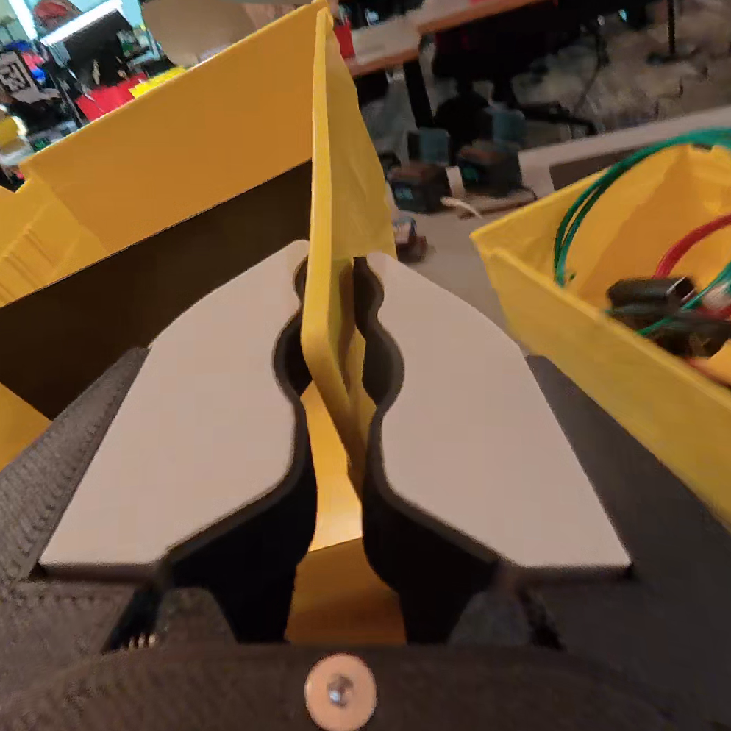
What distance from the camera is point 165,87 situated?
31.7 centimetres

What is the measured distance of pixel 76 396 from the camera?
28.7 centimetres

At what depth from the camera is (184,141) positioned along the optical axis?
336mm

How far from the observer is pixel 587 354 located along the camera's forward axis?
0.39 m

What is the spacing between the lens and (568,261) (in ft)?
1.62

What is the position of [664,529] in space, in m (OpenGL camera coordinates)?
(0.034, -0.017, -0.072)

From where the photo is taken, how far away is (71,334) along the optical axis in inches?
10.32

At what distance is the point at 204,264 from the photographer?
0.804 feet

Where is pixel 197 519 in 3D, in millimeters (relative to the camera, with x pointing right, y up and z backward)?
(-20, -17, -71)

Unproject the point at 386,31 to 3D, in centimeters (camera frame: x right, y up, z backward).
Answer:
(6.8, 127.3, -206.9)

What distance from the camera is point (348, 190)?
0.532 ft

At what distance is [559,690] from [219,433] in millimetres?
48

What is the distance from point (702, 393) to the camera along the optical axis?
29.7 centimetres
